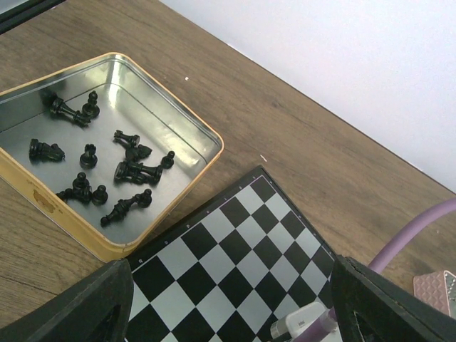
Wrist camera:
how far left or right do the fingers have to go to be in line with the board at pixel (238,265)
right by 0.3in
how far do I still have to push forward to be even with the board
6.7in
